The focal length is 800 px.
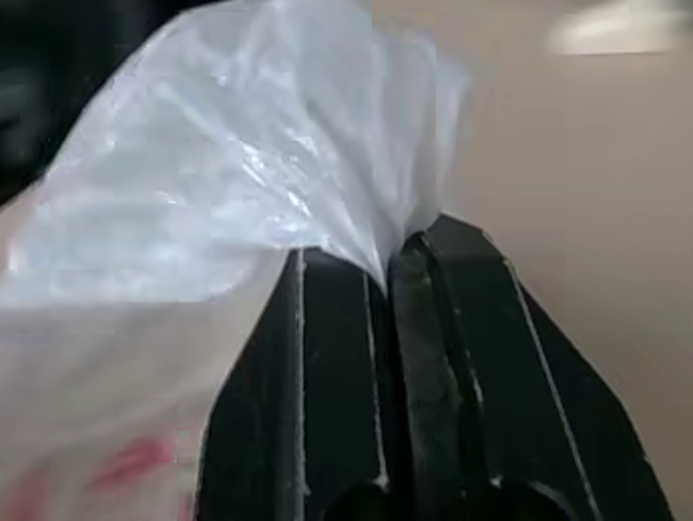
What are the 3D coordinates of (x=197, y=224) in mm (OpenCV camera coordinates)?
(-22, -5, 115)

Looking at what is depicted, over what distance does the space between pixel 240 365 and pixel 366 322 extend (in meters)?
0.01

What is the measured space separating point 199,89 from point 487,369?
6.8 centimetres

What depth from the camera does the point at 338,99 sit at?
0.10 meters

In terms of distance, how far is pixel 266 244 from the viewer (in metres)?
0.11

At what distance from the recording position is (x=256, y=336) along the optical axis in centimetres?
7.2

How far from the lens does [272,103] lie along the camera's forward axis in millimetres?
104

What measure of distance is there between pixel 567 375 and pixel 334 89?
0.168 feet

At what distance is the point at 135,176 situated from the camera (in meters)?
0.12

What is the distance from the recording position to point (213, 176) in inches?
4.41

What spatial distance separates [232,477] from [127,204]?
0.07 metres

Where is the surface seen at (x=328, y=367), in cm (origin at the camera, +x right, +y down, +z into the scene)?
(-0.2, 0.9, 6.6)

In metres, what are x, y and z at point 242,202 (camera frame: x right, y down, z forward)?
(-0.015, -0.008, 0.108)

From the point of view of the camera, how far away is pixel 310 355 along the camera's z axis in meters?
0.07

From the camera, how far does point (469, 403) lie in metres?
0.07

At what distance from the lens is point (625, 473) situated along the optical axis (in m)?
0.06

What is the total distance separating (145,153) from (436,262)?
6.1cm
